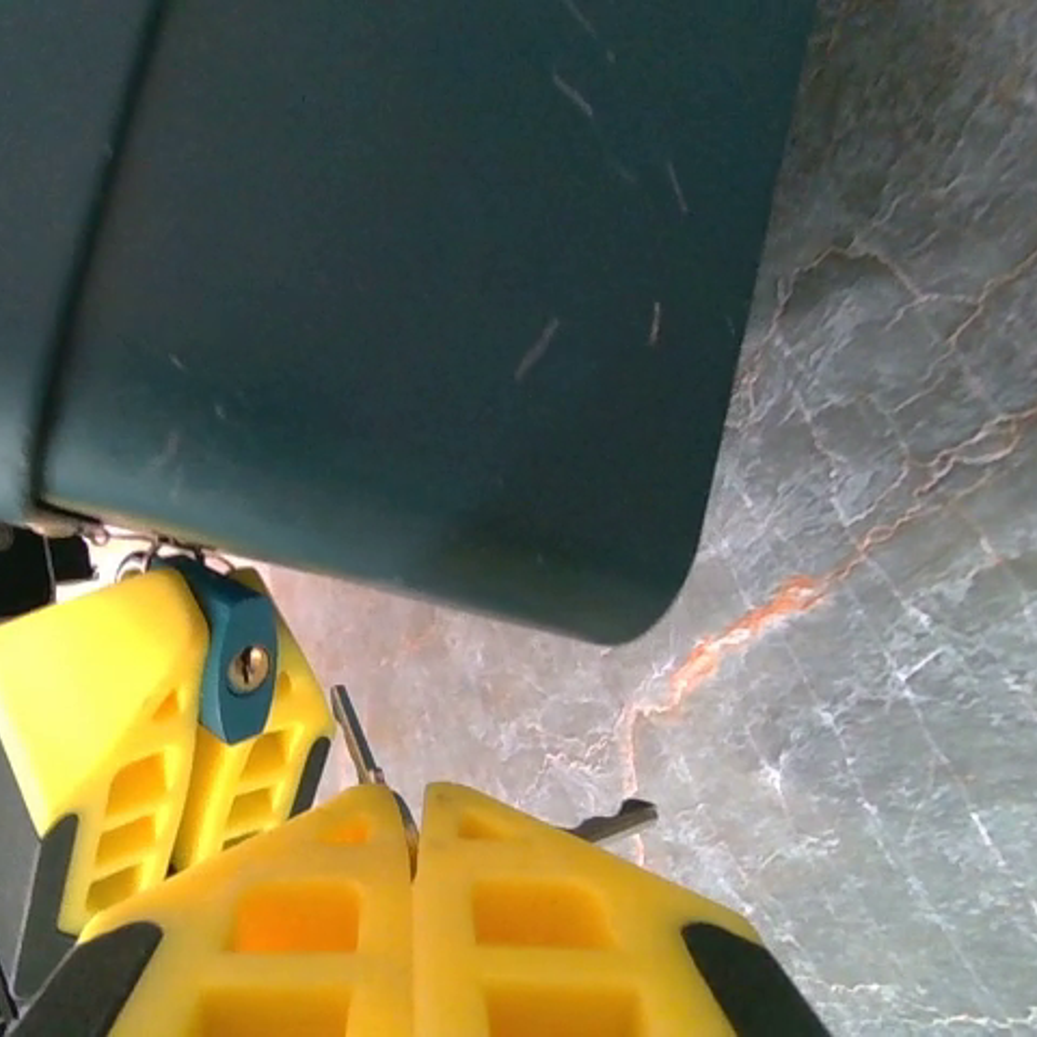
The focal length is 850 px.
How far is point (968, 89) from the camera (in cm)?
10.1
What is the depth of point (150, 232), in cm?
6.9
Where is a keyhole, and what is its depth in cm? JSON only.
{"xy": [245, 672], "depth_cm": 13.7}
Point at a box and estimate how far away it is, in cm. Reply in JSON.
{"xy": [368, 281], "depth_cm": 7.4}
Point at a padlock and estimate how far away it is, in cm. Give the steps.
Pixel: (227, 627)
Endpoints: (205, 566), (259, 730)
Apparent size = √((259 − 205)² + (730 − 566)²) = 173 px
Actual size ≈ 2.9 cm
Distance = focal length × actual size / apparent size = 850 × 2.9 / 173 = 14.2 cm
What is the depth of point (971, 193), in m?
0.103
